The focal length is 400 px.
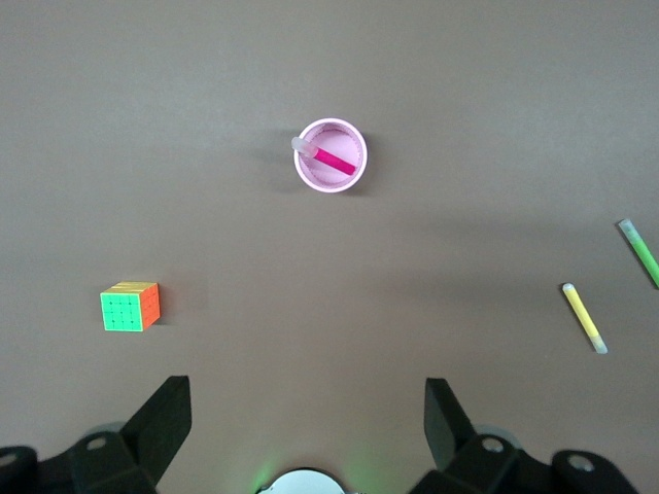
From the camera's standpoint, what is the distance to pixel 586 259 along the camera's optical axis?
60.4 cm

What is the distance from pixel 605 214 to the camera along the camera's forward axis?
58.8cm

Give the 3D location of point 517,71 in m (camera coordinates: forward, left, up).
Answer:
(0.549, -0.257, 0.250)

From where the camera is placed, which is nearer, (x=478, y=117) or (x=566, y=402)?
(x=478, y=117)

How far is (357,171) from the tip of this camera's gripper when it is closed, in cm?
38.4

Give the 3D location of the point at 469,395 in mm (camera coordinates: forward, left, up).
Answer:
(660, -227, -240)

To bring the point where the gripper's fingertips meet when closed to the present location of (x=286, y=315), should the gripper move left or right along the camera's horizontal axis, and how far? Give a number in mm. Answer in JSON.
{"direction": "left", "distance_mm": 63}

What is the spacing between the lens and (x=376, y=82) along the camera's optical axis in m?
0.559

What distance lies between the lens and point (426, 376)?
0.654 metres

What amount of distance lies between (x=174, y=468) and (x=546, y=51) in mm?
897

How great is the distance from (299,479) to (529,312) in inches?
18.85

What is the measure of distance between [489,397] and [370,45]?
1.898 feet

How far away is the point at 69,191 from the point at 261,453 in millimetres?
534

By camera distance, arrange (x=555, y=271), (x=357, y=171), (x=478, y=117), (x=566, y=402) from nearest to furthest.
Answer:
(x=357, y=171), (x=478, y=117), (x=555, y=271), (x=566, y=402)

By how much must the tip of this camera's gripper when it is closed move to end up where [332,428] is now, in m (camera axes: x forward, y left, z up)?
(0.518, -0.010, -0.242)

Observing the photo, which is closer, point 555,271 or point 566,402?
point 555,271

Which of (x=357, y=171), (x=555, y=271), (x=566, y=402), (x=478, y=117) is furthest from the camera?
(x=566, y=402)

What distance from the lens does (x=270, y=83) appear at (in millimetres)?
564

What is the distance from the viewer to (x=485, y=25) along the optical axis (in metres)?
0.538

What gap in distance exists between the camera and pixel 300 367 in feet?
2.162

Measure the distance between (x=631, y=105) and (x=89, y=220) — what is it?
814 mm

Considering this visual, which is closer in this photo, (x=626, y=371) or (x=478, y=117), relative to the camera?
(x=478, y=117)

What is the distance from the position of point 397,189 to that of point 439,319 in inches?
8.50

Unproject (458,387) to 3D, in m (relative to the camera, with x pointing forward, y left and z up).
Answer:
(0.657, -0.209, -0.225)

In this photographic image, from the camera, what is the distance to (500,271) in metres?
0.612

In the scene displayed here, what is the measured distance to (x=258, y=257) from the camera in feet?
2.036

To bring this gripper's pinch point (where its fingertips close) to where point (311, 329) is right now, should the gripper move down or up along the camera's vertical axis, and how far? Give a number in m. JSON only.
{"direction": "down", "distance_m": 0.064}
